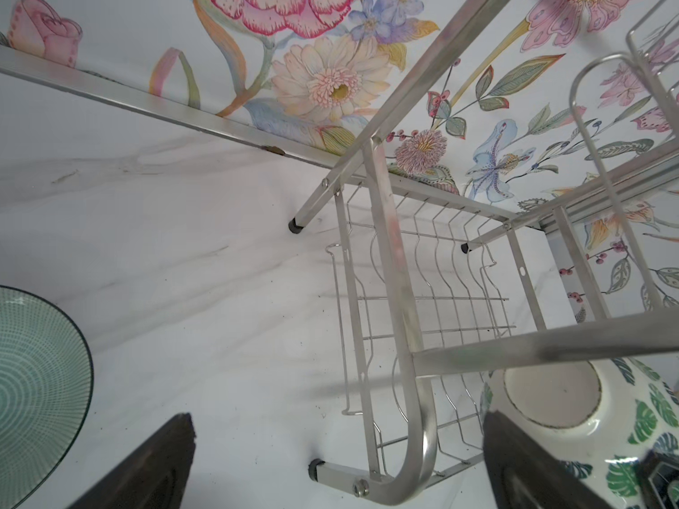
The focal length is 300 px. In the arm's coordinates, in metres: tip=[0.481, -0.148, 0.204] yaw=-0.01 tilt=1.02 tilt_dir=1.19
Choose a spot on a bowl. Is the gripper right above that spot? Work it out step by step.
Bowl: at (2, 354)
Where the gripper would land: (216, 426)
Offset right in the image: about -0.133 m
Offset up in the image: about 0.039 m
Image right, in the arm's axes = (cos(yaw), sin(yaw)) = (cos(-0.01), sin(-0.01)) = (1.000, -0.010)
Image up, in the arm's axes = (-sin(yaw), cos(yaw)) = (0.010, 1.000)
Move = offset right * image right + offset up * image up = -0.133 * (1.000, -0.010) + 0.039 * (0.010, 1.000) = (-0.133, 0.040) m
Goal = tip + move = (0.481, -0.148) + (-0.133, 0.040) = (0.348, -0.108) m
Distance to move = sqrt((-0.133)^2 + 0.040^2) = 0.139 m
Lined up (within 0.02 m)? 0.139 >= 0.02, so no
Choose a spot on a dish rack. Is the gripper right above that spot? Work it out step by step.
Dish rack: at (455, 358)
Where the gripper would land: (216, 426)
Offset right in the image: about 0.076 m
Offset up in the image: about 0.029 m
Image right, in the arm's axes = (cos(yaw), sin(yaw)) = (cos(-0.01), sin(-0.01)) = (1.000, -0.010)
Image up, in the arm's axes = (-sin(yaw), cos(yaw)) = (0.010, 1.000)
Move = offset right * image right + offset up * image up = 0.076 * (1.000, -0.010) + 0.029 * (0.010, 1.000) = (0.076, 0.028) m
Goal = tip + move = (0.481, -0.148) + (0.076, 0.028) = (0.557, -0.120) m
Distance to move = sqrt(0.076^2 + 0.028^2) = 0.081 m
Lined up (within 0.02 m)? 0.081 >= 0.02, so no
